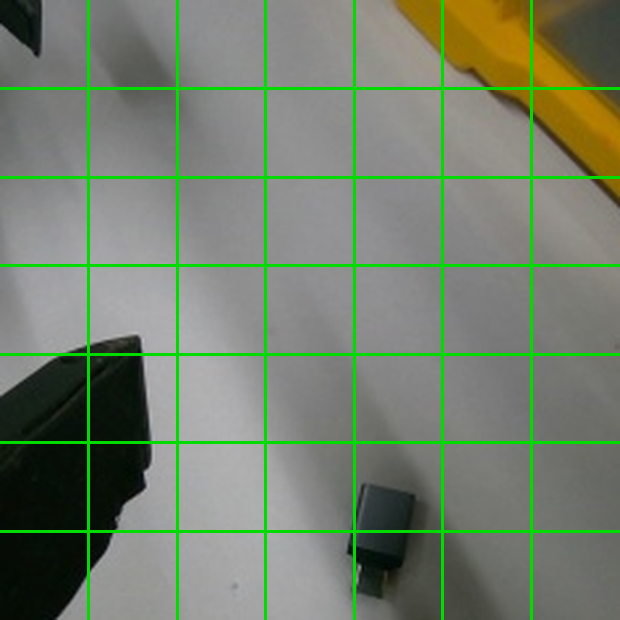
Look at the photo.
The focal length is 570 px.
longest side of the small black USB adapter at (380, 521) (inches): 1
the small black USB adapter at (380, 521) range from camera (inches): 6
